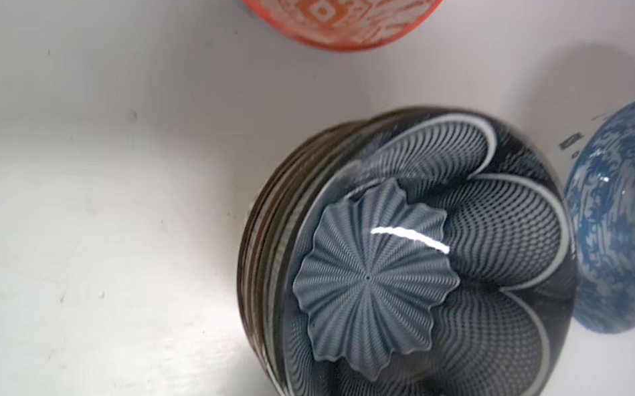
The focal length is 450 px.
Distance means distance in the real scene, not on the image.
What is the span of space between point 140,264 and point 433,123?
0.141m

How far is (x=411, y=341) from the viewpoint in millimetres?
182

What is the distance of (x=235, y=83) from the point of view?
0.218 metres

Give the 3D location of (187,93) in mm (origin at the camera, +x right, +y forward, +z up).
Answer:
(-59, 209, 43)

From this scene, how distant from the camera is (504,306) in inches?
6.90

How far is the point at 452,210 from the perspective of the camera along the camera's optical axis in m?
0.181

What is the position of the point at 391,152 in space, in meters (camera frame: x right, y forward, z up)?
(0.023, 0.149, 0.012)

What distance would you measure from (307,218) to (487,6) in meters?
0.204

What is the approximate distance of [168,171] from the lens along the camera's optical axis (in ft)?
0.681

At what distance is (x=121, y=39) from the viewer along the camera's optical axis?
0.197 meters

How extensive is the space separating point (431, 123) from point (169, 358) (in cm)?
16.0

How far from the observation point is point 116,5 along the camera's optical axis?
0.643 ft

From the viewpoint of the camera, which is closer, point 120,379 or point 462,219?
point 462,219

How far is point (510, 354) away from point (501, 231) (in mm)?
43

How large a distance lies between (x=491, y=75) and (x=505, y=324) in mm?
153

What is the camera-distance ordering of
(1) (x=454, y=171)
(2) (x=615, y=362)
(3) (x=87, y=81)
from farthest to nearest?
(2) (x=615, y=362)
(3) (x=87, y=81)
(1) (x=454, y=171)

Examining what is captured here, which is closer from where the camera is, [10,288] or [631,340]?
[10,288]

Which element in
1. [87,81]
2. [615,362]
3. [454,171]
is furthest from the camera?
[615,362]

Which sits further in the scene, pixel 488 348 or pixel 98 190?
pixel 98 190

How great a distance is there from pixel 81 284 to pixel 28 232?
30mm

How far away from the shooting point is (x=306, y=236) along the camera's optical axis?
12.5 centimetres

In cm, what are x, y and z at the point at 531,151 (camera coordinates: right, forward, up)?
(6.9, 15.5, 1.3)

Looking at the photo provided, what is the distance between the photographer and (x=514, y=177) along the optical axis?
16.3 cm
